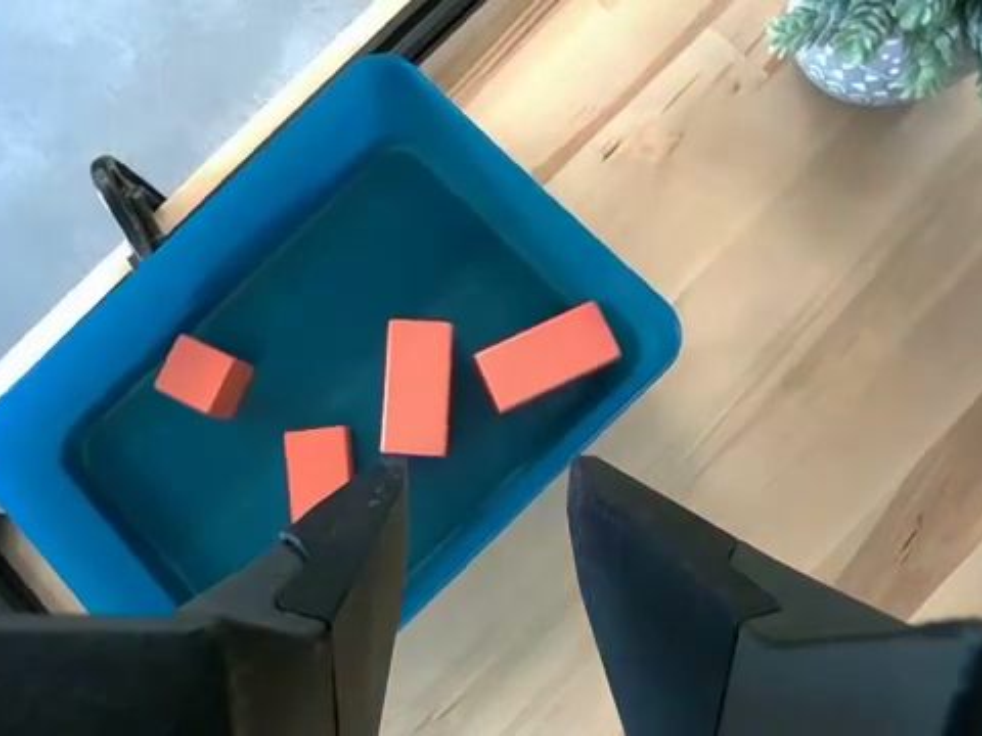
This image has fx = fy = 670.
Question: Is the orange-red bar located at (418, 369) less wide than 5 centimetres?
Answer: Yep.

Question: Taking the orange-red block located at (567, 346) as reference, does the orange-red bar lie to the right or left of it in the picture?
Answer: Left.

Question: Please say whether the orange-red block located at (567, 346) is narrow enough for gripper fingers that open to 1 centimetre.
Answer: Nope.

